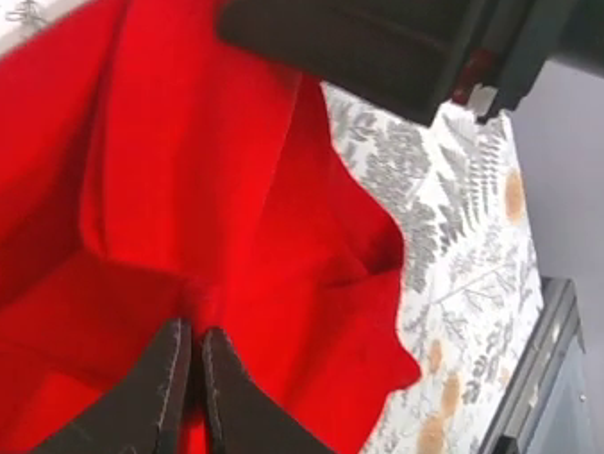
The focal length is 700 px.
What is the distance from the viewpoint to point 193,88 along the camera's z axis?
0.24m

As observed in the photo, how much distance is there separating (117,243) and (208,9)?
93mm

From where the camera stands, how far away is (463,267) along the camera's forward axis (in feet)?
1.61

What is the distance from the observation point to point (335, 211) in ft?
1.08

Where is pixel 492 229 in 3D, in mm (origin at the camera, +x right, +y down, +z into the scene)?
(137, 2, 536)

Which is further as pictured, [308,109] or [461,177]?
[461,177]

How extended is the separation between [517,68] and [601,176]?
0.43 metres

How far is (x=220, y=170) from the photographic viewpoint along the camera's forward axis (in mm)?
232

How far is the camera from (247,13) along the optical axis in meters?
0.24

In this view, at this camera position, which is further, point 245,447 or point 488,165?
point 488,165

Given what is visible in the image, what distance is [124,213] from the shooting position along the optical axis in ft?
0.68

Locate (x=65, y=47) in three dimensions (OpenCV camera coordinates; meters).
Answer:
(-0.072, -0.055, 0.206)

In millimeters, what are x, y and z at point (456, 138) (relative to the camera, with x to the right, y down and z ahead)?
(99, -57, 479)

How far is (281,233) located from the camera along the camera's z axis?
291 millimetres

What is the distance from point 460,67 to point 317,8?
4.9cm

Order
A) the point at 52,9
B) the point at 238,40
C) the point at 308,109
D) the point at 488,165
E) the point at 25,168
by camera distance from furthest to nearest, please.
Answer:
the point at 488,165
the point at 308,109
the point at 238,40
the point at 52,9
the point at 25,168

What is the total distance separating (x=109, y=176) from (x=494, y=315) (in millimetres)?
398

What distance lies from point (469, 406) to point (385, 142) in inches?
8.46

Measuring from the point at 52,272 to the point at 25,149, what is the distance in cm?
3.6

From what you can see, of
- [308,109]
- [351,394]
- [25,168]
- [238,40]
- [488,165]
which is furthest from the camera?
[488,165]

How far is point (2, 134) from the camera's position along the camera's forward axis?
0.616 feet

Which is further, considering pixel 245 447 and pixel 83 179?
pixel 83 179

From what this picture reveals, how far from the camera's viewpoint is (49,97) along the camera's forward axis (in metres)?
0.20
